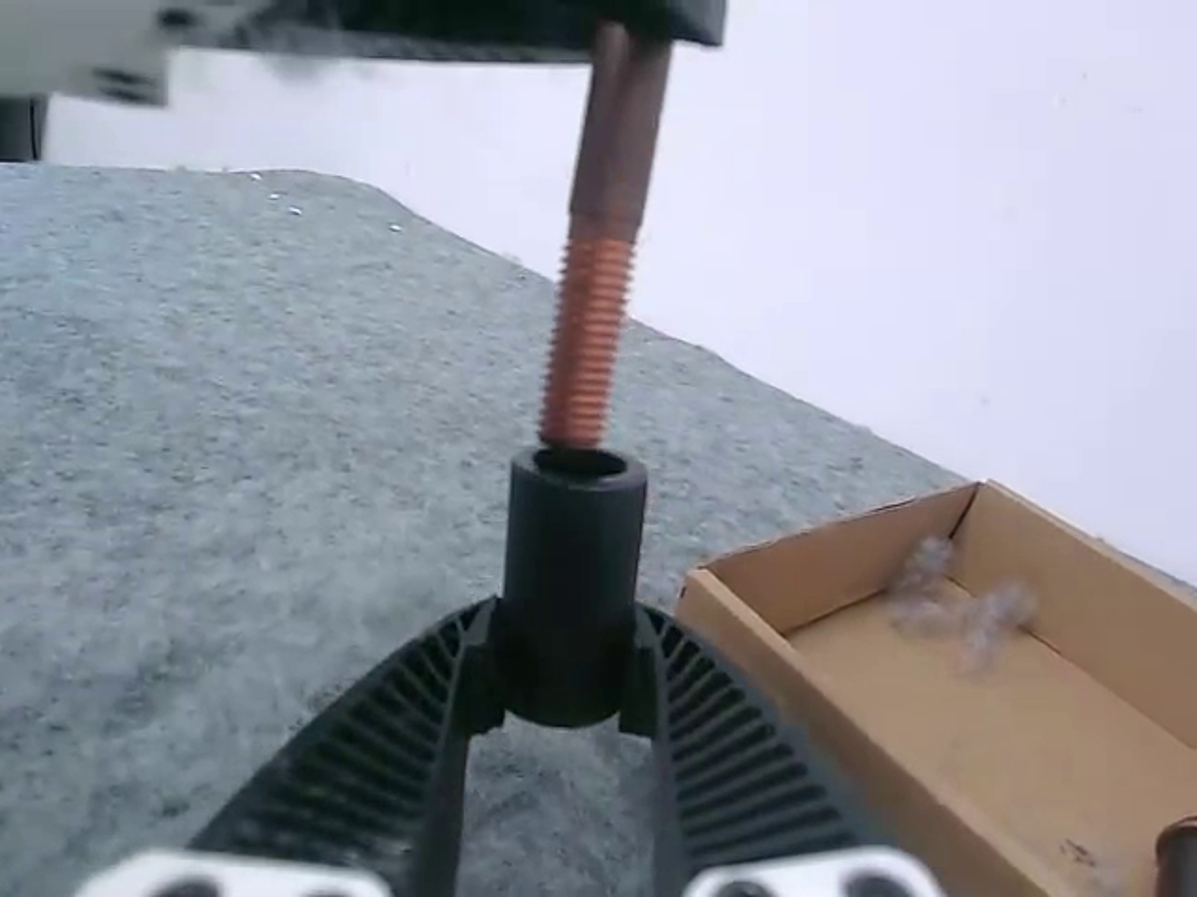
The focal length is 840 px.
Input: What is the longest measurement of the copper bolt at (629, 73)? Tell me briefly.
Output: 5.1 cm.
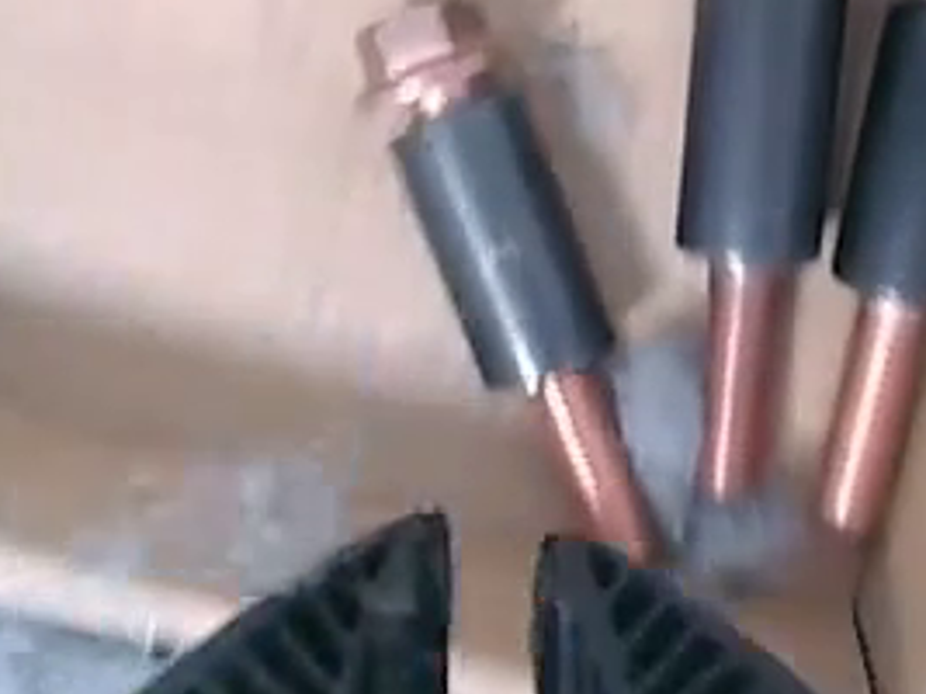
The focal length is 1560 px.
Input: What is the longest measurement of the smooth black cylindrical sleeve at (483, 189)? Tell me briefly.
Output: 3.5 cm.
